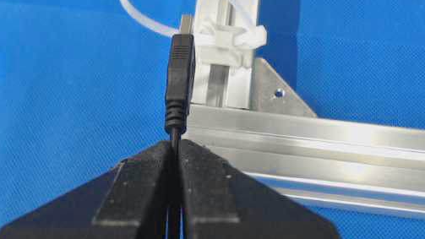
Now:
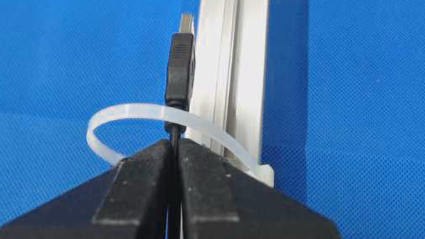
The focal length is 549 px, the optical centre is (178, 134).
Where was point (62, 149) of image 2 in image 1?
[95, 33]
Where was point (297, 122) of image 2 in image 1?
[293, 13]
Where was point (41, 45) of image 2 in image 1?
out of view
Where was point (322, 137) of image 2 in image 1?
[313, 25]
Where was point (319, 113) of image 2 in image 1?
[312, 6]
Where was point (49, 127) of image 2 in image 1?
[84, 16]
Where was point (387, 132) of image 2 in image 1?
[368, 21]
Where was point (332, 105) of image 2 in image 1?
[323, 0]
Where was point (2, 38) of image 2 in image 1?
out of view
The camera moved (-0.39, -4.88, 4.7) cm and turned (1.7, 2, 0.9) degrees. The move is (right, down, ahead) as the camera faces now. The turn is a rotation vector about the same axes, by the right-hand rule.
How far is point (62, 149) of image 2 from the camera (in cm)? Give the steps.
Same point in image 1: (95, 33)
Lens distortion: small
Corrected for the turn = (95, 33) rotated by (-1.7, -2, -0.9) degrees = (74, 51)
Parallax in y = 51 - 149 = -98 px
Pixels from centre = 51 - 134 = -83 px
Depth = (focal length · move down - pixels from centre · move ahead) / parallax = (549 · (-4.88) - (-83) · 4.7) / (-98) = (-2679.12 - (-390.1)) / (-98) = -2289.02 / (-98) = 23.4 cm
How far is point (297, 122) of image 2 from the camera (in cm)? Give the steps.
Same point in image 1: (293, 13)
Lens distortion: small
Corrected for the turn = (293, 13) rotated by (-1.7, -2, -0.9) degrees = (271, 29)
Parallax in y = 29 - 122 = -93 px
Pixels from centre = 29 - 134 = -105 px
Depth = (focal length · move down - pixels from centre · move ahead) / parallax = (549 · (-4.88) - (-105) · 4.7) / (-93) = (-2679.12 - (-493.5)) / (-93) = -2185.62 / (-93) = 23.5 cm
